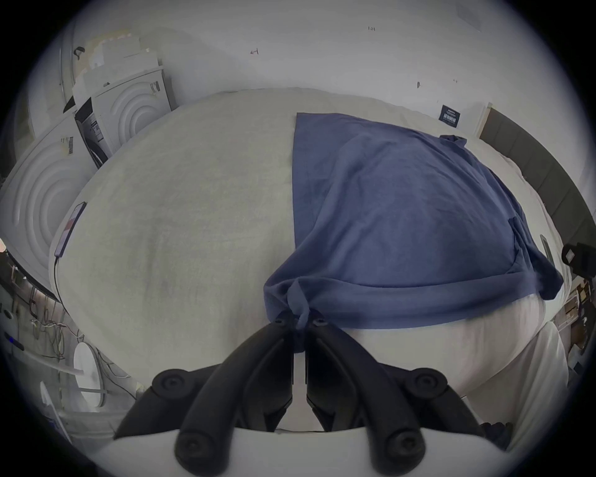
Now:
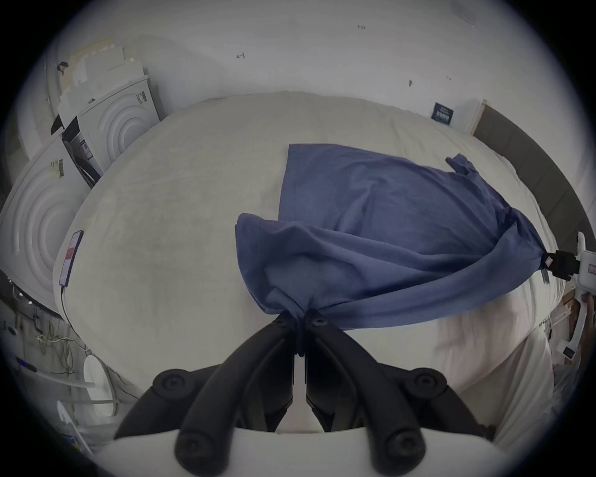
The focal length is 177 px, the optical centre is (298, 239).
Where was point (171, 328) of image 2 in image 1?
[163, 284]
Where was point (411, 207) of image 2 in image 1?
[425, 179]
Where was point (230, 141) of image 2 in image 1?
[244, 120]
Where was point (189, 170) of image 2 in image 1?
[203, 141]
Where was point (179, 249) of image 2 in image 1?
[185, 204]
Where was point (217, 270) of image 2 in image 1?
[226, 221]
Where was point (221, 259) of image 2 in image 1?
[231, 210]
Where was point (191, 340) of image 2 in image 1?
[185, 296]
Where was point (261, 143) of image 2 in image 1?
[276, 122]
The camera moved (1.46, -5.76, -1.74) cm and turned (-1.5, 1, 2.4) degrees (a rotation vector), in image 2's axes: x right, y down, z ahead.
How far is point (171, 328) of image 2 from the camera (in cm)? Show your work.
Match in image 1: (163, 284)
Lens distortion: too large to triangulate
Depth ≈ 15.2 cm
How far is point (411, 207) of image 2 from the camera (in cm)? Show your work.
Match in image 1: (425, 179)
Lens distortion: too large to triangulate
Depth ≈ 24.0 cm
